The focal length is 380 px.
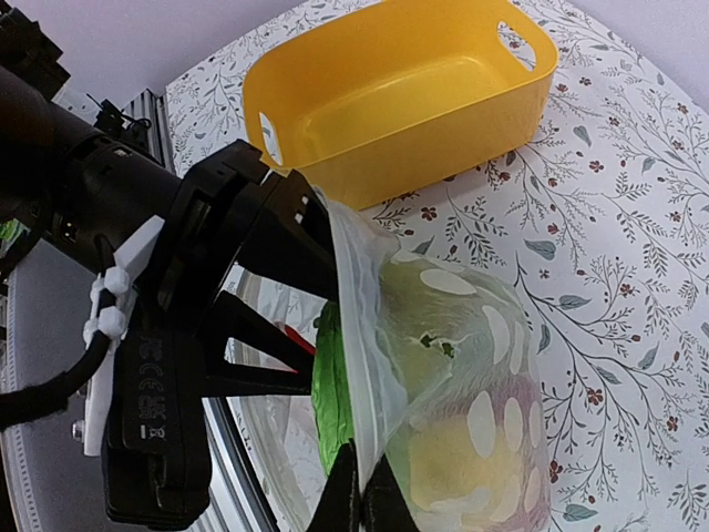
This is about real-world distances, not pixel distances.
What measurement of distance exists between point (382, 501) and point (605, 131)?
0.462 meters

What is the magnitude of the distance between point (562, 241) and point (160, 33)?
0.789m

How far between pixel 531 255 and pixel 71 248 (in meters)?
0.358

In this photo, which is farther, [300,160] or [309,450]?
[300,160]

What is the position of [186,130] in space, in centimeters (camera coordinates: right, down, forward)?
(-28.4, -22.3, 56.3)

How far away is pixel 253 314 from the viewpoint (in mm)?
196

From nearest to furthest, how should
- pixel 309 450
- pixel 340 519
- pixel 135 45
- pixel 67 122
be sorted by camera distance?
pixel 340 519, pixel 67 122, pixel 309 450, pixel 135 45

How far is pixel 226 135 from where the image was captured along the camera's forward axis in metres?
0.523

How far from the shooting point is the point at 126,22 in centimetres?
54.1

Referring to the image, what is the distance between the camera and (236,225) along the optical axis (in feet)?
0.409

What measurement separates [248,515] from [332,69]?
0.521 meters

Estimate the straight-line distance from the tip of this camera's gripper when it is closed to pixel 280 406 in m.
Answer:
0.283

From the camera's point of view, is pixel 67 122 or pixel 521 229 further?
pixel 521 229

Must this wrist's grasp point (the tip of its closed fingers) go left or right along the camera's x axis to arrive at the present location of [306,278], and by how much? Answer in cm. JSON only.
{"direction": "left", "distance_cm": 2.0}

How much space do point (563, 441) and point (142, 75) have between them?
0.931 metres

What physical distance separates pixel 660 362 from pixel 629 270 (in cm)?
9.5

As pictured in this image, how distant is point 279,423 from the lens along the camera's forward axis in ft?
1.130

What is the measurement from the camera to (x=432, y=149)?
323 millimetres

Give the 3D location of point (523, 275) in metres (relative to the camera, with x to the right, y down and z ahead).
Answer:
(0.158, 0.011, 0.334)

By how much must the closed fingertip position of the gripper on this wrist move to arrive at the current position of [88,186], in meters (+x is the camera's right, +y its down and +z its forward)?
(-0.109, -0.083, 0.030)

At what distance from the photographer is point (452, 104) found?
42.5 centimetres

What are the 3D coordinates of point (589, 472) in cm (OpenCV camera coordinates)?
(20.4, 18.2, 25.0)

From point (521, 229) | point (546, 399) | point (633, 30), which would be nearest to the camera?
point (546, 399)

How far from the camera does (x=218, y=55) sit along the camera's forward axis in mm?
638

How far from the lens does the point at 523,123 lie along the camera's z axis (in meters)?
0.332

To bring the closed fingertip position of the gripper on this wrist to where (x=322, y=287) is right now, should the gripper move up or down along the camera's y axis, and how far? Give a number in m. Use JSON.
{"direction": "up", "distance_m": 0.043}

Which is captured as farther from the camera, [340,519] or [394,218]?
[394,218]
